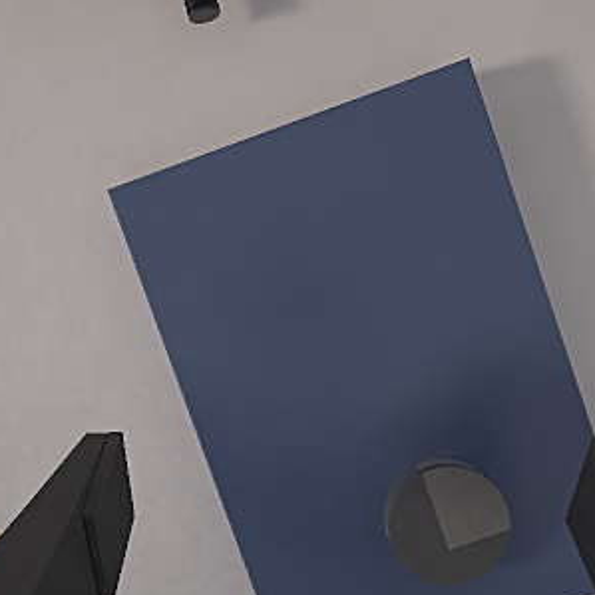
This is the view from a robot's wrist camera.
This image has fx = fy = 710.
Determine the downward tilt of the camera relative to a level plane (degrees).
89
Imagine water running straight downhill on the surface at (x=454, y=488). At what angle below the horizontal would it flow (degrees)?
0
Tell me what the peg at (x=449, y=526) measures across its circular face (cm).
2.1
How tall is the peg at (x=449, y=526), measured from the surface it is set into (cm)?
0.6
